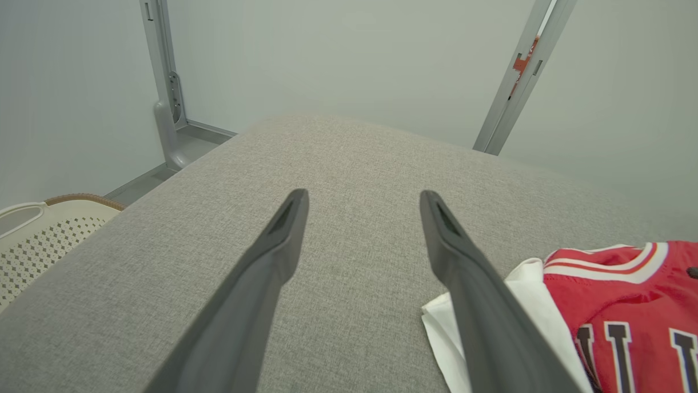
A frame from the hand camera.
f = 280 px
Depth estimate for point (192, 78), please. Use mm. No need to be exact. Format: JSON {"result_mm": 892}
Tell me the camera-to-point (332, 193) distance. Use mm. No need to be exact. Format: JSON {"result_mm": 300}
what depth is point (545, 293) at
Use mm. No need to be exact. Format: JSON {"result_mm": 175}
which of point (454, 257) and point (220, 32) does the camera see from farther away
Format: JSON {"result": "point (220, 32)"}
